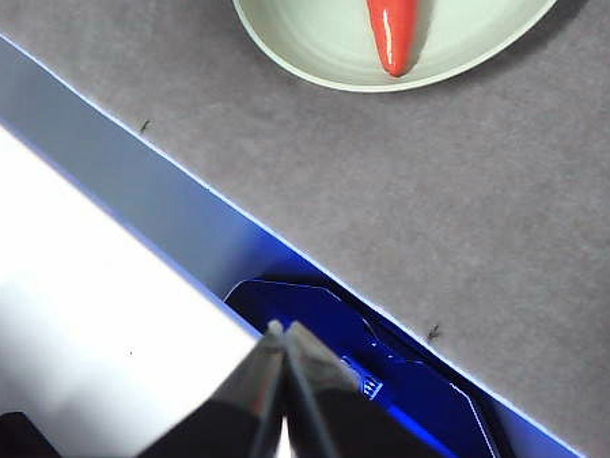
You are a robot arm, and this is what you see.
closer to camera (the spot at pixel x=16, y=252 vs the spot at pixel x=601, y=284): The spot at pixel x=601, y=284
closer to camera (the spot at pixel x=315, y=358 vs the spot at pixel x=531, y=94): The spot at pixel x=315, y=358
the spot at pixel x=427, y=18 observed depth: 337 millimeters
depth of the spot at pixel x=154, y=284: 367 millimeters
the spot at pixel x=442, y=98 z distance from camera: 329 millimeters
